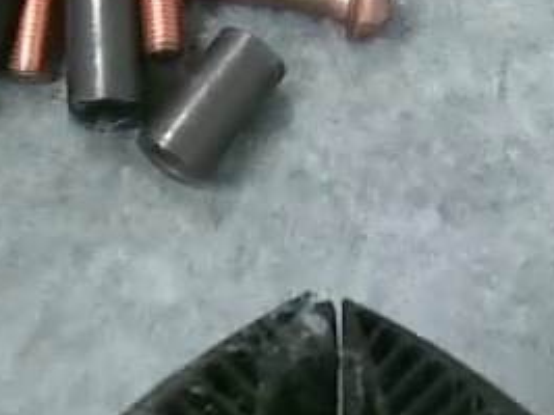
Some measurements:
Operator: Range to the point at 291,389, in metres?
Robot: 0.117 m
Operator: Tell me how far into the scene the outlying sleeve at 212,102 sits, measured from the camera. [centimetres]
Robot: 20.6 cm
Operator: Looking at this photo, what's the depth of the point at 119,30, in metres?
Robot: 0.210 m
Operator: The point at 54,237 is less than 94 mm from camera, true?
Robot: no
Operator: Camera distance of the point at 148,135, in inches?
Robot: 8.1 in
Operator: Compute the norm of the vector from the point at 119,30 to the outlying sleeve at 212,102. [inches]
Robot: 1.0 in
